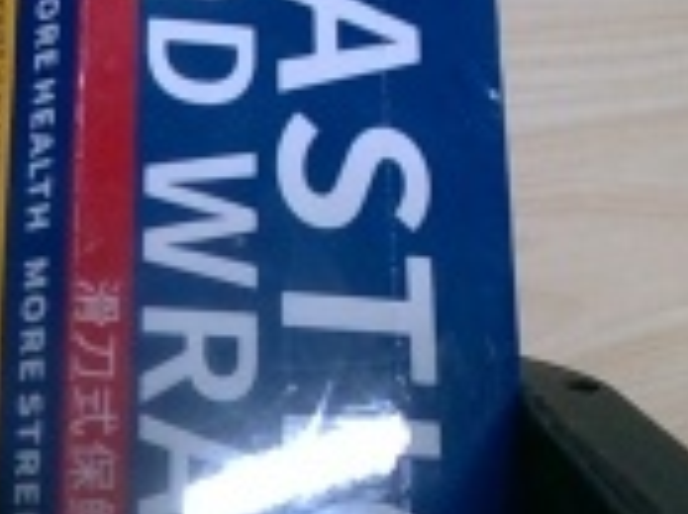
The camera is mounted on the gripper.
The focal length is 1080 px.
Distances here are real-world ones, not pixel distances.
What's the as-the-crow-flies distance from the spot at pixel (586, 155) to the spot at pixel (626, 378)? 2.6 in
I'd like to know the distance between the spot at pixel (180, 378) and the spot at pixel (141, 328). 0.2 in
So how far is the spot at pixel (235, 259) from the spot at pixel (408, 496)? 0.9 in
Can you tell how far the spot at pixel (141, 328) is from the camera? 3.3 in
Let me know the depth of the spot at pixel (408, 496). 3.5 in
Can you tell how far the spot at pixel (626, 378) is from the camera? 13.3 in
